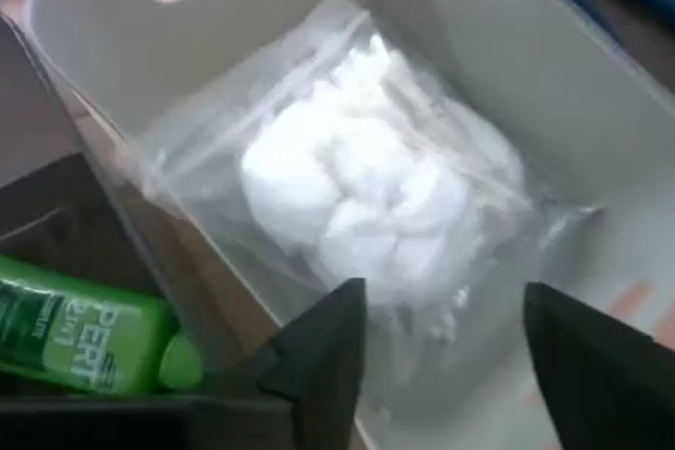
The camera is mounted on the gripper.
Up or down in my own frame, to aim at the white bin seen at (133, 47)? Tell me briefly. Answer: The gripper should go up.
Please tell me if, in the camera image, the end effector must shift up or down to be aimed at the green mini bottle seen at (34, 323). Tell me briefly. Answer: Down, in the image.
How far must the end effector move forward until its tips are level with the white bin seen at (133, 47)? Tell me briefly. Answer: 2.7 inches or so.
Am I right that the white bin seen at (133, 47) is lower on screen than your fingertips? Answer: No.
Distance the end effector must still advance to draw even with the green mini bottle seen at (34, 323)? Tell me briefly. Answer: About 1.5 inches.
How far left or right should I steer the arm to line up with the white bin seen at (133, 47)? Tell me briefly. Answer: Approximately 3.9 inches left.
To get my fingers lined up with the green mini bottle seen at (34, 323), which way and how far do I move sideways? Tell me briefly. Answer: 5.2 inches left, approximately.
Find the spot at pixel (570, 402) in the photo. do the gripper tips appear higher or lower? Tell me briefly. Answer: The gripper tips are higher in the photo.
